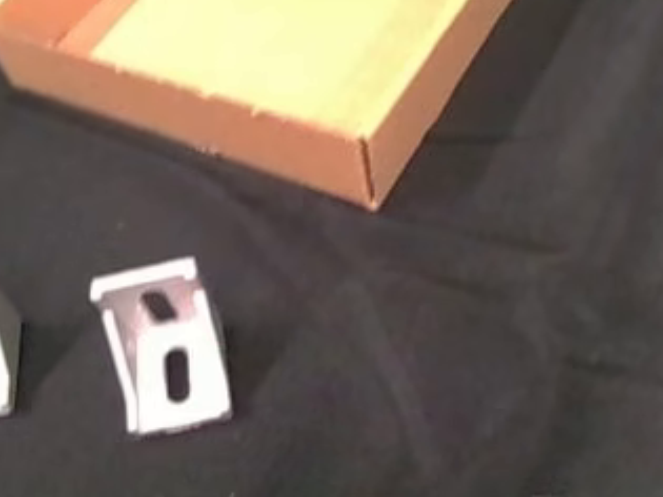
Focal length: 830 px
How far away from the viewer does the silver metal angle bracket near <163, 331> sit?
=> Close to 29.2 cm.
